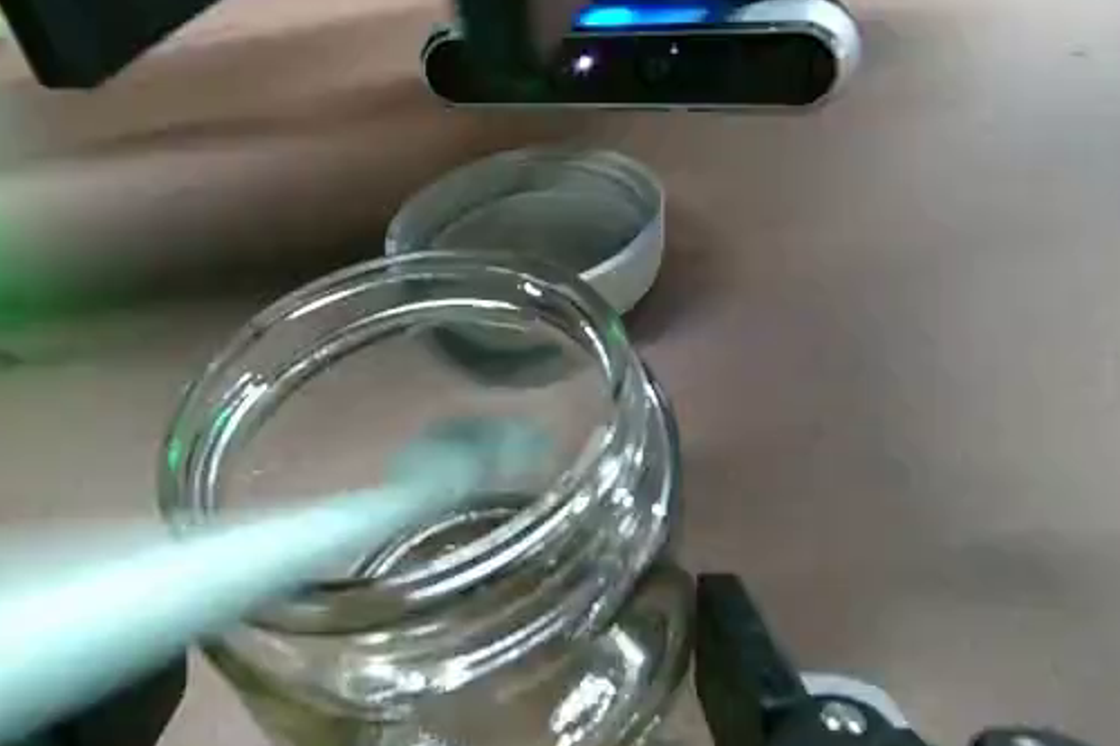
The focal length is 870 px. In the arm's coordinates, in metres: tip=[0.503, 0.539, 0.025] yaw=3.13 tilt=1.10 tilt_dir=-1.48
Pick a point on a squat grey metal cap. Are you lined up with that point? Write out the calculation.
Squat grey metal cap: pixel (527, 229)
Spot straight below the gripper: (475, 659)
Gap right in the picture ≈ 0.016 m
Gap up in the picture ≈ 0.142 m
Picture right, in the arm's axes = (cos(yaw), sin(yaw)) = (cos(3.13), sin(3.13)) = (-1.000, 0.012)
Picture up, in the arm's axes = (-sin(yaw), cos(yaw)) = (-0.012, -1.000)
Move = gap right × picture right + gap up × picture up = 0.016 × (-1.000, 0.012) + 0.142 × (-0.012, -1.000) = (-0.018, -0.142) m
Target = tip + move = (0.503, 0.539) + (-0.018, -0.142) = (0.485, 0.397) m
Length of the move = √((-0.018)² + (-0.142)²) = 0.143 m
Lined up (within 0.02 m)? 0.143 ≥ 0.02, so no
